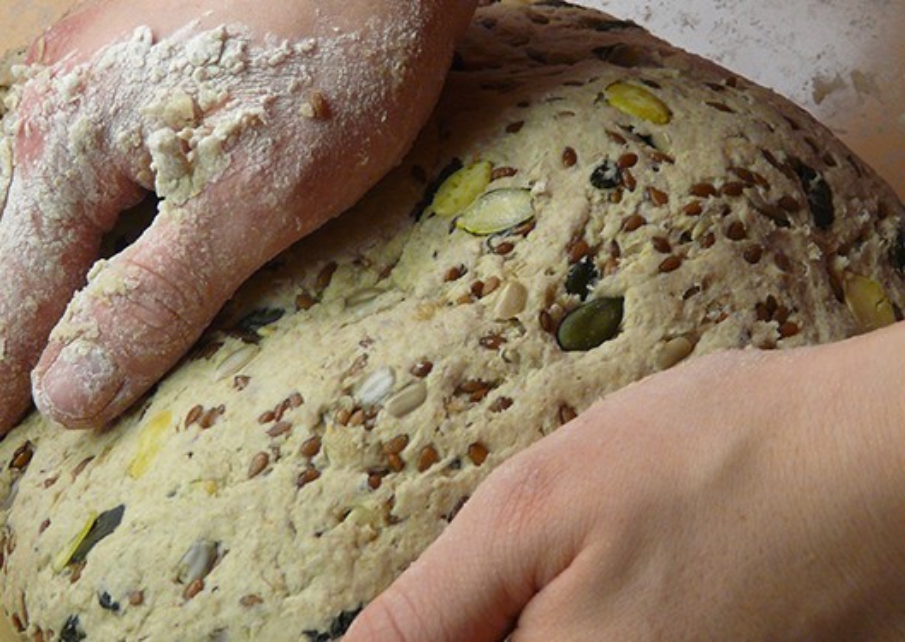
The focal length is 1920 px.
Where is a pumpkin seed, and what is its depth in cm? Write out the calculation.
Location: (496, 211)
Edges: (457, 225), (532, 201)
Apparent size = √((532 - 457)² + (225 - 201)²) = 79 px
Actual size ≈ 1.3 cm
Depth = focal length · actual size / apparent size = 1920 · 1.3 / 79 = 31.6 cm
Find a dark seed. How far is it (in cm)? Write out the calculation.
Location: (591, 324)
Edges: (560, 343), (623, 305)
Apparent size = √((623 - 560)² + (343 - 305)²) = 74 px
Actual size ≈ 1.2 cm
Depth = focal length · actual size / apparent size = 1920 · 1.2 / 74 = 31.1 cm
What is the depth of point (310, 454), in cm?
29.8
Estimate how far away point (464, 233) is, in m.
0.314
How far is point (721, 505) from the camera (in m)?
0.256
